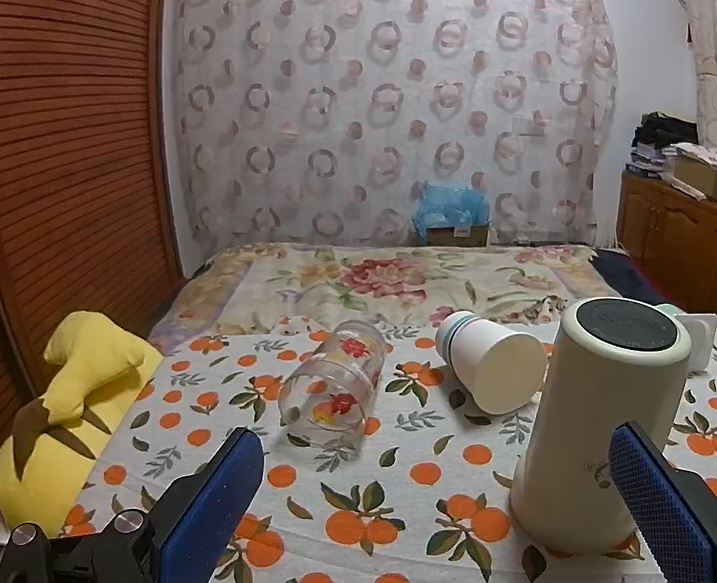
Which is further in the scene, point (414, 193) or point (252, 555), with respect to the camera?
point (414, 193)

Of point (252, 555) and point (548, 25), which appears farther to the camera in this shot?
point (548, 25)

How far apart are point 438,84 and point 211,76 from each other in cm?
116.9

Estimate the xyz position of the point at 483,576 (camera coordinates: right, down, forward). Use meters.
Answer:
(0.062, 0.158, 0.194)

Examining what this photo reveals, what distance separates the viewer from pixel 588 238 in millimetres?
2104

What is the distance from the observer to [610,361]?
158 mm

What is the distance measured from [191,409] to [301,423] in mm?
118

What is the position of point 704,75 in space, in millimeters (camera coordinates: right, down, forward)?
(1660, -1138, 1442)

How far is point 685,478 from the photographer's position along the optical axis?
0.066 meters

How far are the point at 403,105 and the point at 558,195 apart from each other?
92.8 cm

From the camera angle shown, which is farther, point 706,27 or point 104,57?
point 706,27

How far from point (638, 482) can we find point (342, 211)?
7.163 ft

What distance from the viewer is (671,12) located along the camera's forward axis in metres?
1.591

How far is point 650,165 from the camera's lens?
1799mm

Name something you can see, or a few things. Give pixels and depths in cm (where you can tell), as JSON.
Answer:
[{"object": "white paper cup", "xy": [494, 364], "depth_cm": 30.4}, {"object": "yellow plush", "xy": [66, 413]}, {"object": "tall cream cup", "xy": [600, 427], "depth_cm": 16.7}]

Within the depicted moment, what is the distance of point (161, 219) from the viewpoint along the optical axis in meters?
1.248

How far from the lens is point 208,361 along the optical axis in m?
0.427

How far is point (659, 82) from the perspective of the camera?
1.772 metres
